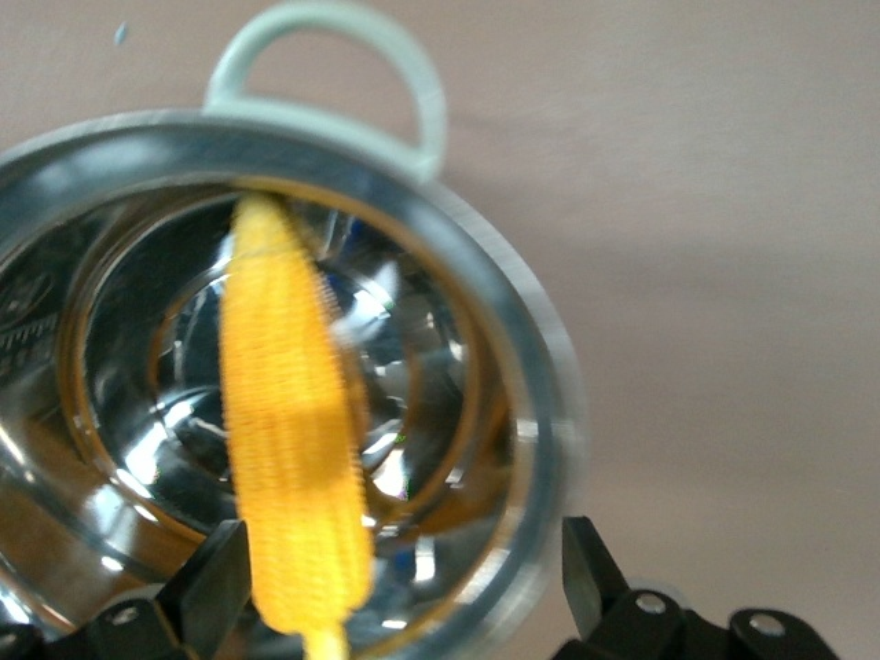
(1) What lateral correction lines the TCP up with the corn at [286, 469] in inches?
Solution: Just about 2.2 in left.
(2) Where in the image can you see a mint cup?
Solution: I can't answer that: there isn't a mint cup in the photo.
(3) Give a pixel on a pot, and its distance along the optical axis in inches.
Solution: [530, 343], 7.1 in
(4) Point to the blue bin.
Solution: I'd need a view that shows the blue bin, and this one doesn't.
